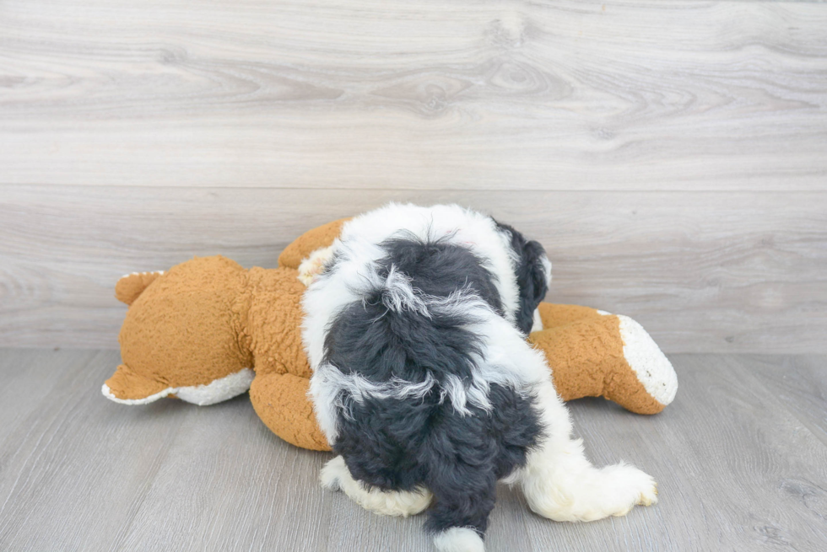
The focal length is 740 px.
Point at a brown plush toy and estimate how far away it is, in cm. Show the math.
Pixel: (271, 362)
Edge pixels: (123, 329), (667, 362)
Span in pixels = sqrt((667 - 123)**2 + (362 - 329)**2) = 545 px
Real span ~ 54.0 cm
Distance from the camera = focal length * real span / span in pixels = 740 * 54.0 / 545 = 73.3 cm
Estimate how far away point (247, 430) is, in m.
0.74
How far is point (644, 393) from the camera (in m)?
0.73
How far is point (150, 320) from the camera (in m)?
0.72
